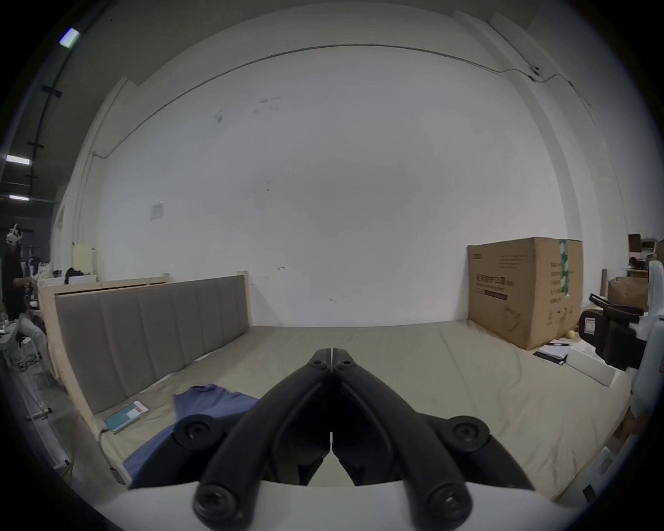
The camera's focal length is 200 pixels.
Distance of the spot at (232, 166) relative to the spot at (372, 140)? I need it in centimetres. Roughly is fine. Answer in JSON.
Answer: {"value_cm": 107}
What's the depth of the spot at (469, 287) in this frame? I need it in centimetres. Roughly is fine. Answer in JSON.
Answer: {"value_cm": 111}
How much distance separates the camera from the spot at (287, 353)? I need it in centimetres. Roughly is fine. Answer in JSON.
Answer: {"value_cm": 82}
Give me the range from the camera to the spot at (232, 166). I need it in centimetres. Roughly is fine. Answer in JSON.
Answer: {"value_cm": 127}
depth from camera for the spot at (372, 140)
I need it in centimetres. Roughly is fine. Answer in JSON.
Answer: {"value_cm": 116}
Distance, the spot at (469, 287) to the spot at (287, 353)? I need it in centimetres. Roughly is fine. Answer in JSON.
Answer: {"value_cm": 119}
